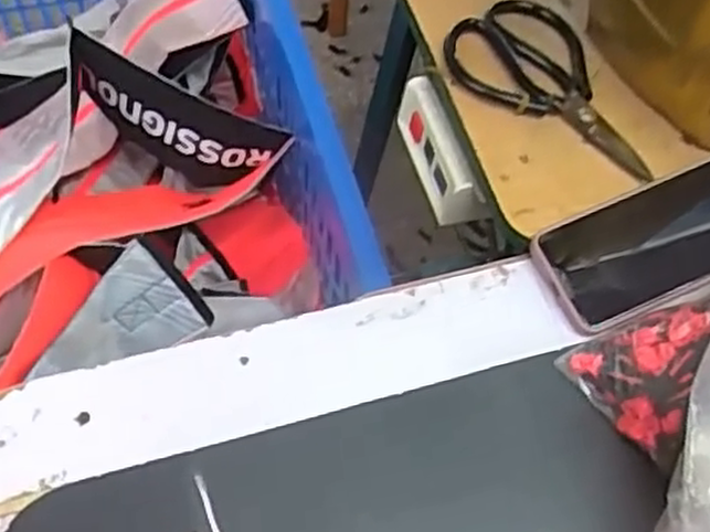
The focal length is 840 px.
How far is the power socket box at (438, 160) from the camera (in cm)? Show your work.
Edges: (407, 80), (469, 222)
True size ≈ 11.9 cm
Size in the image = √((469 - 407)² + (222 - 80)²) = 155 px
Depth = focal length × true size / size in the image = 840 × 11.9 / 155 = 64.5 cm
